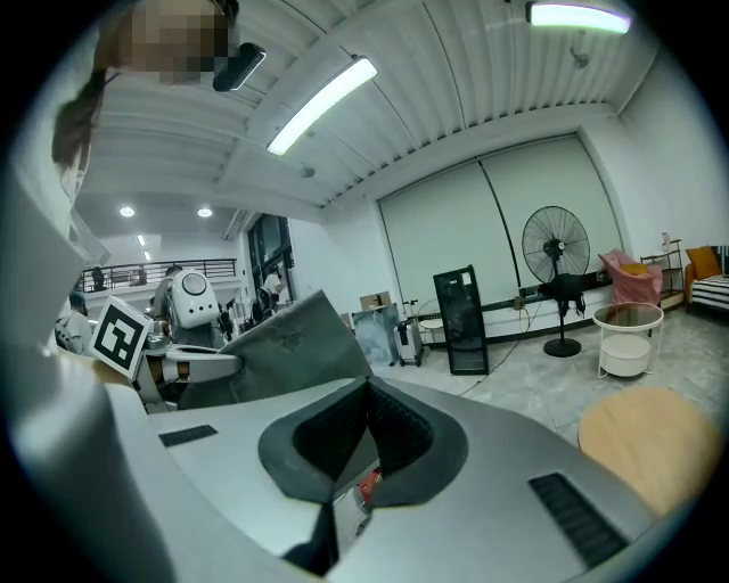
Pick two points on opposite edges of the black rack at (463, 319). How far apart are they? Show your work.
True size ≈ 37.9 cm
Edges: (443, 325), (483, 318)
Size in the image = √((483 − 443)² + (325 − 318)²) = 41 px
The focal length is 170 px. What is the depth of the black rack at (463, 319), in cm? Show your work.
Distance from the camera = focal length × true size ÷ size in the image = 170 × 37.9 ÷ 41 = 157.1 cm
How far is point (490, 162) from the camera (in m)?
1.821
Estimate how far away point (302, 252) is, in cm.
387.0
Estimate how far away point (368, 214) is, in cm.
282.3
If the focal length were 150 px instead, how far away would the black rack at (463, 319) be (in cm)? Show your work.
Distance from the camera = focal length × true size ÷ size in the image = 150 × 37.9 ÷ 41 = 138.7 cm
